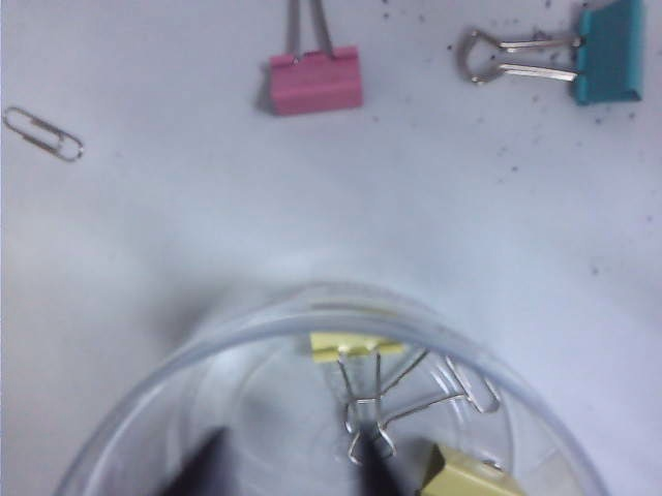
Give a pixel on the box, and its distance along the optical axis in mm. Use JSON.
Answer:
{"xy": [260, 342], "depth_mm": 138}

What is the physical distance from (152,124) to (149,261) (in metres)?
0.041

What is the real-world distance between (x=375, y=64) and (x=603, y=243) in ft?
0.272

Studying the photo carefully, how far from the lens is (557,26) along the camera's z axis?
0.441 ft

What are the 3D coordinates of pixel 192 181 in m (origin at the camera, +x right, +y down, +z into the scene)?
(-0.044, -0.020, 0.140)

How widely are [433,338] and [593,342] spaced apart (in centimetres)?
4.5

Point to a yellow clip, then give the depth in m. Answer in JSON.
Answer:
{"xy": [355, 348], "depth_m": 0.132}

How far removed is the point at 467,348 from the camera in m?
0.135

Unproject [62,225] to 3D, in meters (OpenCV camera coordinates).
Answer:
(-0.084, -0.007, 0.143)

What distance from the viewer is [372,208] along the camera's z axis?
0.137 m

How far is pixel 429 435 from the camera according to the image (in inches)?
5.37

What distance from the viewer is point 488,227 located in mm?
136

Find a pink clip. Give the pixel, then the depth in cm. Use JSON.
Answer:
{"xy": [314, 84], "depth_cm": 12.8}

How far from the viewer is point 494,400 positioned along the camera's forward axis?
0.444 ft

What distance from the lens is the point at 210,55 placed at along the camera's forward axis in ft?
0.459

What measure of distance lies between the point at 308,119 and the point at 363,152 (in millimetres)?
19

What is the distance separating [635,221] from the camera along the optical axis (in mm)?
134

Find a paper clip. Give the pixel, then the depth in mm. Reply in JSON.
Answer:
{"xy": [43, 134], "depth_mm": 143}
